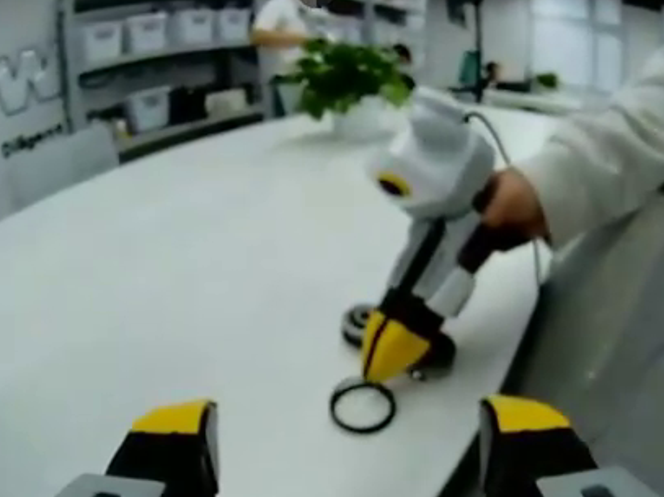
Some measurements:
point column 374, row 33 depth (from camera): 3.179 m.
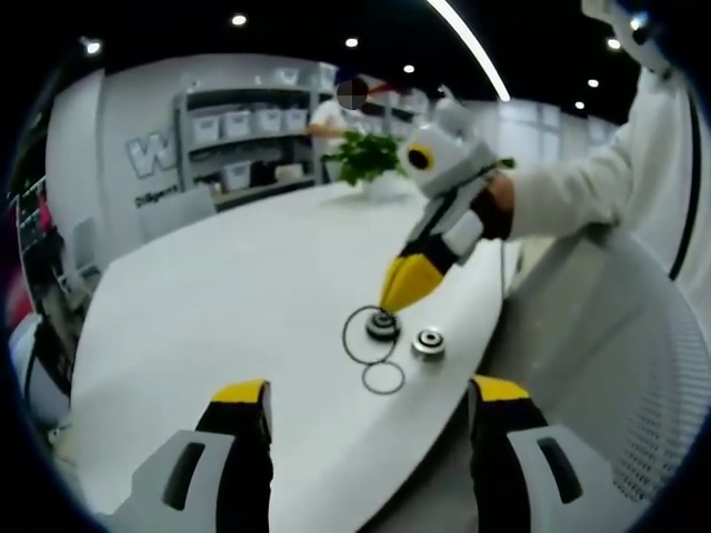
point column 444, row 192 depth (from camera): 0.209 m.
